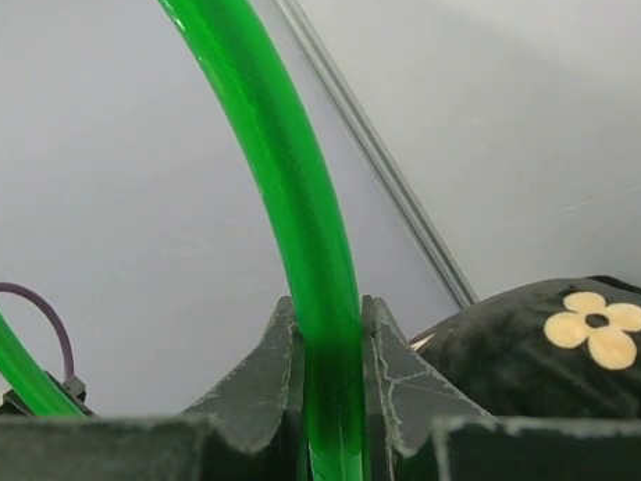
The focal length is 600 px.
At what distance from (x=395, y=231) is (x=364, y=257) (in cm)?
7.4

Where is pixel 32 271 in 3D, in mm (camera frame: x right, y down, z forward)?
(-378, 41, 805)

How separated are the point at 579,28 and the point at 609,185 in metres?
0.19

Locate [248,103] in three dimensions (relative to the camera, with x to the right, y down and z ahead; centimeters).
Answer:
(-1.2, -2.2, 9.9)

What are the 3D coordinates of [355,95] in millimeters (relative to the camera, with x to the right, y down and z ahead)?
(59, -241, 995)

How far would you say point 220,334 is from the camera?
2.889ft

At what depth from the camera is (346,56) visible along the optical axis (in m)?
0.95

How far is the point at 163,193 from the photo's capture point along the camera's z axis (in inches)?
34.78

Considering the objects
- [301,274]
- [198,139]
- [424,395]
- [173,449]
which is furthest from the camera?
[198,139]

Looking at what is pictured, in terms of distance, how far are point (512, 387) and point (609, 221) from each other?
29.2 centimetres

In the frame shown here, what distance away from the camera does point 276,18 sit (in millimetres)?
998

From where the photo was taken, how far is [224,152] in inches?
36.54

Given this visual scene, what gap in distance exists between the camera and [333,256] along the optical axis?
10.8 centimetres

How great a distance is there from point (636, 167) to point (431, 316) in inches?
17.79

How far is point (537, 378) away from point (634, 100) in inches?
12.39

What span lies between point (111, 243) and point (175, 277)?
0.324ft

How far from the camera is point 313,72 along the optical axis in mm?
1006

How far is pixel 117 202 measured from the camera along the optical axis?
859mm

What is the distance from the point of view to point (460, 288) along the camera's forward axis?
1029 millimetres

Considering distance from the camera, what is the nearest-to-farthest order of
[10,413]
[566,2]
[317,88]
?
1. [10,413]
2. [566,2]
3. [317,88]

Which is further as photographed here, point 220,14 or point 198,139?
point 198,139

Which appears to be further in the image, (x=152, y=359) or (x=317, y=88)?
(x=317, y=88)

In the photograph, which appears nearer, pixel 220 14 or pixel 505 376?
pixel 220 14
